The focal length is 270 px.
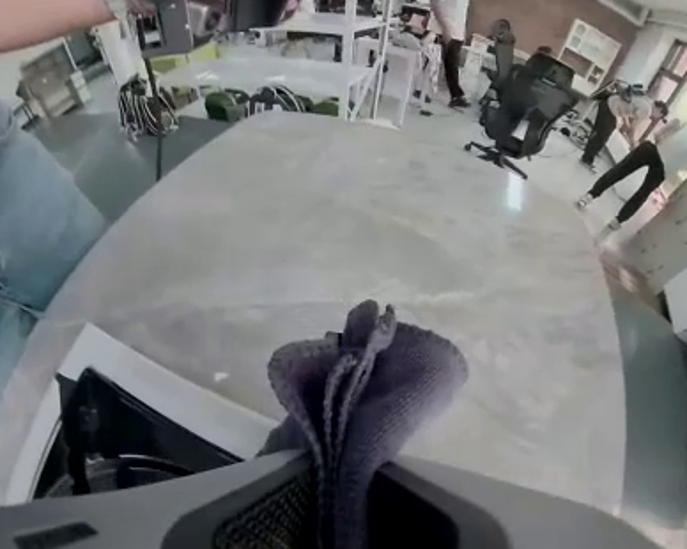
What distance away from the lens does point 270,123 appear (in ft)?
1.438

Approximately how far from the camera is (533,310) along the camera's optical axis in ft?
0.858

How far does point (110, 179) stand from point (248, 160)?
1.930 metres

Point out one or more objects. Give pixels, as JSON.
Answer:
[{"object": "cloth", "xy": [362, 390]}, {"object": "stove", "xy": [114, 427]}]

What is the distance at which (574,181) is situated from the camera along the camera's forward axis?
244.2 cm

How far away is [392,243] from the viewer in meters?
0.294

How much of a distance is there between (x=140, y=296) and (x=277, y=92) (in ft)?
4.908

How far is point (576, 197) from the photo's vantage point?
2.231m

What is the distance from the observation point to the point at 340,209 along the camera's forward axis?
0.318 meters

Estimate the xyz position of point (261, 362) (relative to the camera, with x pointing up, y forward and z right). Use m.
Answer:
(-0.070, 0.206, -0.068)

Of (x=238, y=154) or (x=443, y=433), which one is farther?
(x=238, y=154)

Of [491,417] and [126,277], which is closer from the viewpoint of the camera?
[491,417]

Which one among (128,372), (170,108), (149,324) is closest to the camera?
(128,372)

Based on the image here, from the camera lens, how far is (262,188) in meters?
0.333

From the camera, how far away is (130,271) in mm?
250

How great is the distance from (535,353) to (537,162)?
330.0 centimetres

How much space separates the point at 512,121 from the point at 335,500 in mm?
2432

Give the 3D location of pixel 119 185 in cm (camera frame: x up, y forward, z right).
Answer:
(64.7, 147.9, -146.7)
